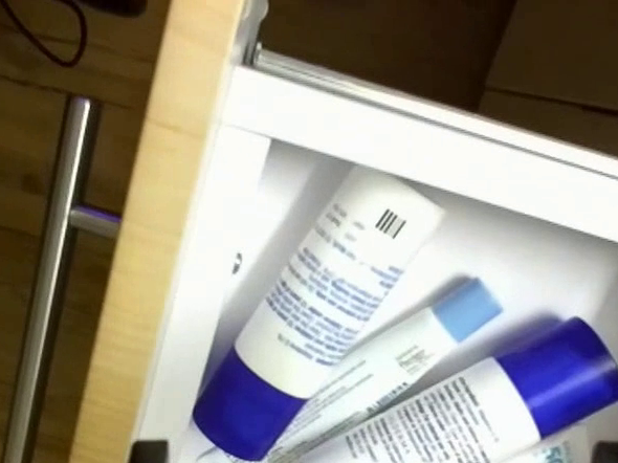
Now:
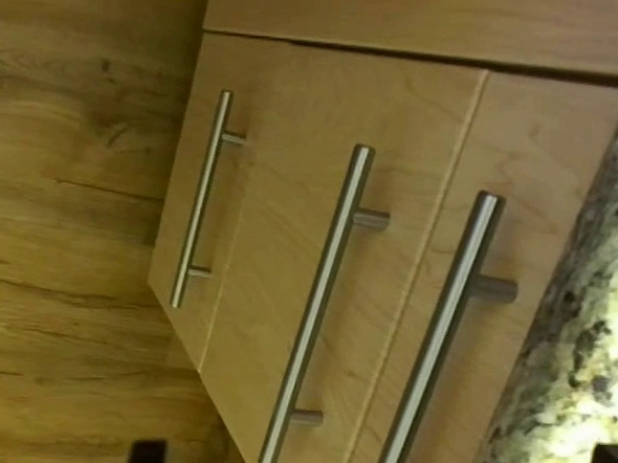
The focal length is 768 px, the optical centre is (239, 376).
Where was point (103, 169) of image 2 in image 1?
hidden
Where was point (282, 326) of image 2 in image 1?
hidden
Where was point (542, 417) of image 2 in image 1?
out of view
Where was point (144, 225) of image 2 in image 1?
hidden
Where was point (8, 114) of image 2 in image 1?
hidden
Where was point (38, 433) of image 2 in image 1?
out of view
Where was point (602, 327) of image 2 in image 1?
out of view
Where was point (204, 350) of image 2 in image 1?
hidden
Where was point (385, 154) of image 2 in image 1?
out of view
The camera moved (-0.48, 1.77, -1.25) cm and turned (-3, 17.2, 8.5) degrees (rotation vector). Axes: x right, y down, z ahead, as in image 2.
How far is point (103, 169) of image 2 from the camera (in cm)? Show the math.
In image 1: hidden, so can't triangulate
Depth ≈ 107.1 cm
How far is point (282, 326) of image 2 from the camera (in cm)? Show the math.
In image 1: hidden, so can't triangulate
Depth ≈ 58.7 cm
